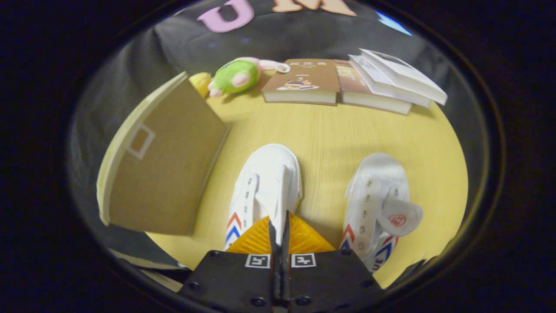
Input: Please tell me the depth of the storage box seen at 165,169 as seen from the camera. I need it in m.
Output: 0.154 meters
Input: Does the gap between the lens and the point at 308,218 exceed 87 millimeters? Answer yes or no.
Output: Yes
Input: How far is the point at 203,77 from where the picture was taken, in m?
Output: 0.398 meters
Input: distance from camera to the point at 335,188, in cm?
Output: 19.3 centimeters
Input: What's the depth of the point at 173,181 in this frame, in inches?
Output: 6.7 inches
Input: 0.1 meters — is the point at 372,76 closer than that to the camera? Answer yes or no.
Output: No
